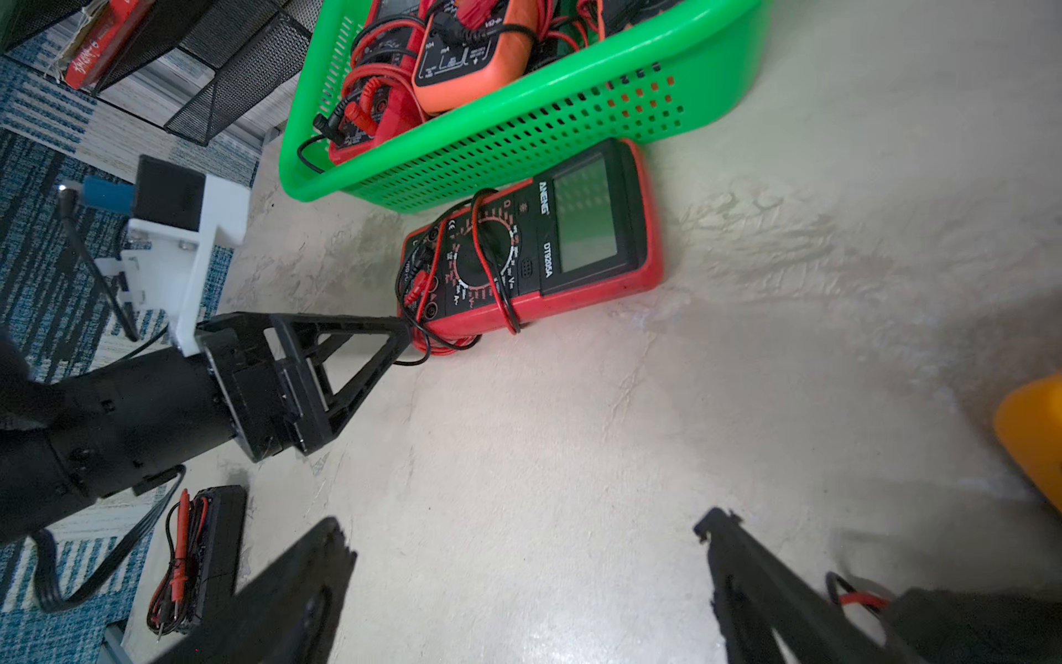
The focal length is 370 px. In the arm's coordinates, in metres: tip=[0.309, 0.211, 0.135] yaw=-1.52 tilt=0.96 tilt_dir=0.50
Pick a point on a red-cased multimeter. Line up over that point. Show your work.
Red-cased multimeter: at (569, 229)
Going straight down, the gripper lands at: (650, 515)
Error right in the picture: about -0.020 m
Error up in the picture: about 0.143 m
Picture right, in the arm's axes = (cos(yaw), sin(yaw)) = (cos(-1.52), sin(-1.52)) = (0.051, -0.999)
Picture up, in the arm's axes = (-sin(yaw), cos(yaw)) = (0.999, 0.051)
Move = error right * picture right + error up * picture up = -0.020 * (0.051, -0.999) + 0.143 * (0.999, 0.051) = (0.142, 0.027) m
Target = tip + move = (0.309, 0.211) + (0.142, 0.027) = (0.451, 0.238) m
Distance to move = sqrt(0.142^2 + 0.027^2) = 0.145 m
Lined up before the move (within 0.02 m)? 0.145 >= 0.02, so no
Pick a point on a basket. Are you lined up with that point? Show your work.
Basket: at (650, 84)
Going straight down, the gripper lands at: (650, 515)
Error right in the picture: about 0.039 m
Error up in the picture: about 0.182 m
Picture right, in the arm's axes = (cos(yaw), sin(yaw)) = (cos(-1.52), sin(-1.52)) = (0.051, -0.999)
Picture up, in the arm's axes = (-sin(yaw), cos(yaw)) = (0.999, 0.051)
Move = error right * picture right + error up * picture up = 0.039 * (0.051, -0.999) + 0.182 * (0.999, 0.051) = (0.184, -0.030) m
Target = tip + move = (0.309, 0.211) + (0.184, -0.030) = (0.493, 0.181) m
Distance to move = sqrt(0.184^2 + (-0.030)^2) = 0.186 m
Lined up (within 0.02 m)? 0.186 >= 0.02, so no
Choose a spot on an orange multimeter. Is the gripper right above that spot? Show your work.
Orange multimeter: at (470, 63)
Going straight down, the gripper lands at: (650, 515)
Error right in the picture: about -0.055 m
Error up in the picture: about 0.232 m
Picture right, in the arm's axes = (cos(yaw), sin(yaw)) = (cos(-1.52), sin(-1.52)) = (0.051, -0.999)
Picture up, in the arm's axes = (-sin(yaw), cos(yaw)) = (0.999, 0.051)
Move = error right * picture right + error up * picture up = -0.055 * (0.051, -0.999) + 0.232 * (0.999, 0.051) = (0.229, 0.067) m
Target = tip + move = (0.309, 0.211) + (0.229, 0.067) = (0.538, 0.278) m
Distance to move = sqrt(0.229^2 + 0.067^2) = 0.239 m
Lined up (within 0.02 m)? 0.239 >= 0.02, so no
